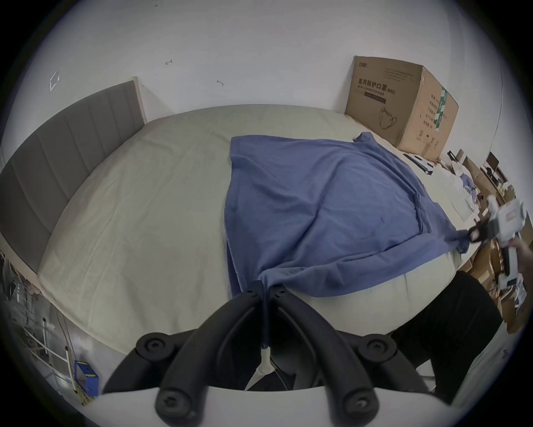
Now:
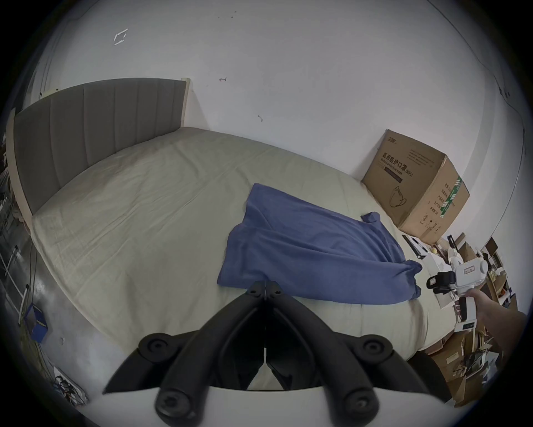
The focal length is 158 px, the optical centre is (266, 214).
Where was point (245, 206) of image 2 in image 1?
[229, 160]
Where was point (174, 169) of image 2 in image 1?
[147, 158]
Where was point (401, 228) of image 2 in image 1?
[400, 148]
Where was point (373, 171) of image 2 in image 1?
[354, 99]
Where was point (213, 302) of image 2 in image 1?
[222, 271]
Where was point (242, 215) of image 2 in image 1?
[229, 168]
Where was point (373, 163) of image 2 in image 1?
[351, 92]
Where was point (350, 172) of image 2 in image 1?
[330, 107]
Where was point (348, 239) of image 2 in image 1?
[351, 163]
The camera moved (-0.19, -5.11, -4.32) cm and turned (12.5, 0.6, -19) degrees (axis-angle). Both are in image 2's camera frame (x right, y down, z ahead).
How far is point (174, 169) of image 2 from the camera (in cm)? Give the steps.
Same point in image 1: (147, 158)
Lens distortion: too large to triangulate
Estimated depth ≈ 47.1 cm
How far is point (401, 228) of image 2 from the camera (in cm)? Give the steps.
Same point in image 1: (400, 148)
Lens distortion: too large to triangulate
Estimated depth ≈ 66.5 cm
